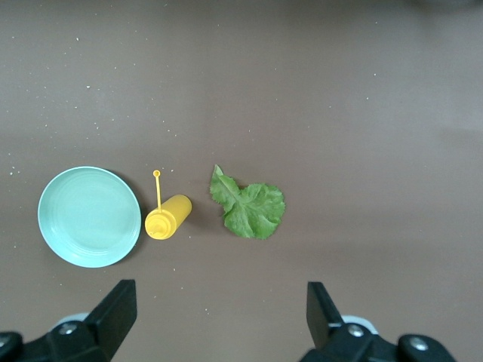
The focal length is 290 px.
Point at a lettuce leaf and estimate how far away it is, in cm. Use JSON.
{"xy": [249, 208], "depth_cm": 56.9}
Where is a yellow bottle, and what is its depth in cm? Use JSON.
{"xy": [167, 219], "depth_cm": 43.0}
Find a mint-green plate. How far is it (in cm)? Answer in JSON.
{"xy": [90, 217], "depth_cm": 57.4}
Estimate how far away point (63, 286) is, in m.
0.597
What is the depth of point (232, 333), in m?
0.609
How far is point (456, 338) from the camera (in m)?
0.608
